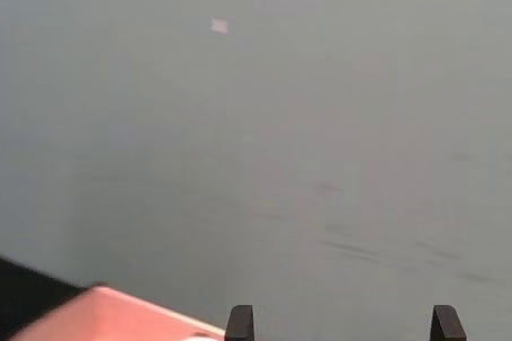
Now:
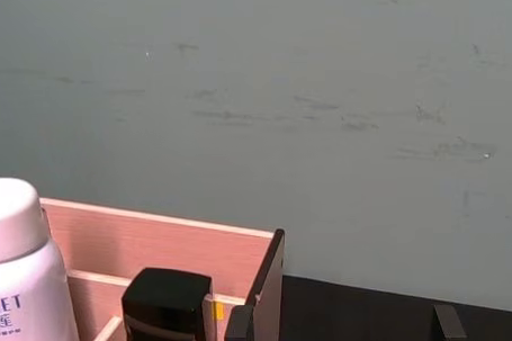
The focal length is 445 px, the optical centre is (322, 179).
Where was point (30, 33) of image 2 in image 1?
[199, 159]
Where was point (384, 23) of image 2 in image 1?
out of view
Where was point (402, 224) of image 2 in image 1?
out of view
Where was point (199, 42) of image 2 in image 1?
[340, 185]
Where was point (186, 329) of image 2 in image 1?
out of view
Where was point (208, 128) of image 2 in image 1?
[335, 257]
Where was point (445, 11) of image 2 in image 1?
out of view
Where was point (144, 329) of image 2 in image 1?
out of view
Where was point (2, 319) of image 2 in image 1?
out of view
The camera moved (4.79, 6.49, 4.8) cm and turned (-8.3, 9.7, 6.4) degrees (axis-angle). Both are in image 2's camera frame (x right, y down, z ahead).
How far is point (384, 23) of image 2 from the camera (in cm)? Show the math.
Same point in image 1: out of view, so can't triangulate
Depth ~ 35.9 cm
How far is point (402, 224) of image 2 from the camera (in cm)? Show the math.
Same point in image 1: out of view, so can't triangulate
Depth ~ 43.5 cm
